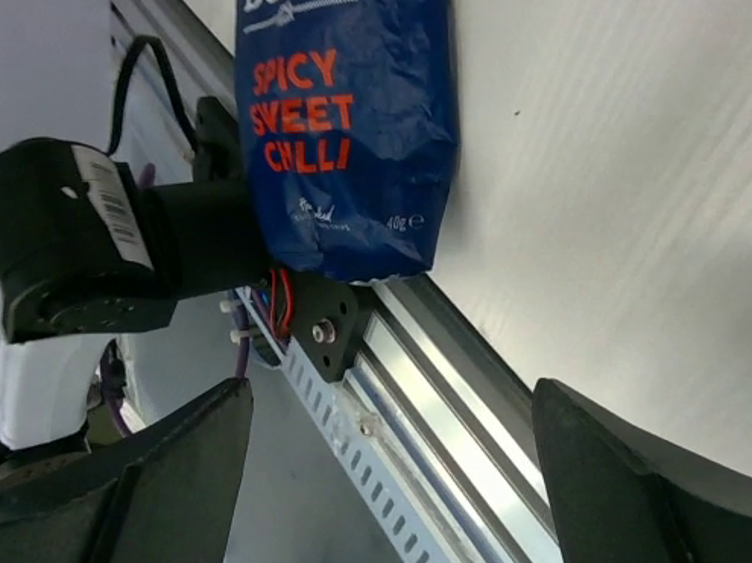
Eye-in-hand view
[INFO] measured fingertip distance to the bag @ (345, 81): 13.0 cm
